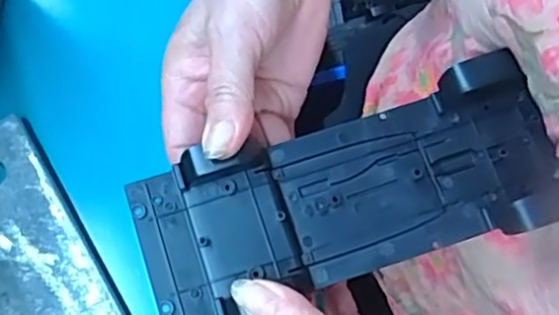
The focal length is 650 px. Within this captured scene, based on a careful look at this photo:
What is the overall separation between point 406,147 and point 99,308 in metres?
0.178

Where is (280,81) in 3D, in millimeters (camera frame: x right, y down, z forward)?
(1, -39, 334)

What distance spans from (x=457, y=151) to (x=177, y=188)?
13.1 cm

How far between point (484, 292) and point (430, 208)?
97 millimetres

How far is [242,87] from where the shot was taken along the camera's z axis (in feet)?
0.928

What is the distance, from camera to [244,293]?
0.852 feet

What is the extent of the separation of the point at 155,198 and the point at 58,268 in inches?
3.65

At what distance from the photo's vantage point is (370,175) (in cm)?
30.4

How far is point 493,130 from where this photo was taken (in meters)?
0.313

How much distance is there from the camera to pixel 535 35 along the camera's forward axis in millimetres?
277

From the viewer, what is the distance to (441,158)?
30.8 centimetres

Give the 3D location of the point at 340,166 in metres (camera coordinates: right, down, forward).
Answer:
(0.028, 0.004, 0.304)

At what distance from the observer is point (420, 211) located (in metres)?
0.301

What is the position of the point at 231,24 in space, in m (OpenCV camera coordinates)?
(-0.021, -0.058, 0.282)

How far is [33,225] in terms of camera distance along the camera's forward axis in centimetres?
35.2

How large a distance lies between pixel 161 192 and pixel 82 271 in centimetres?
8.7

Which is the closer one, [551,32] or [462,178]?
[551,32]

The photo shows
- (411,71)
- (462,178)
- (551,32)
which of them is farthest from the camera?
(411,71)

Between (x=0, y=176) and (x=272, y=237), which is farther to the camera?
(x=0, y=176)

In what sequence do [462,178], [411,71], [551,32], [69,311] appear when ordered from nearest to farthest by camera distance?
[551,32] < [462,178] < [69,311] < [411,71]

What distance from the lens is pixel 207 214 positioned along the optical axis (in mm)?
290

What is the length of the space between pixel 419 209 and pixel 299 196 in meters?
0.055

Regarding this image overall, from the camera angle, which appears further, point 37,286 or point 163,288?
point 37,286
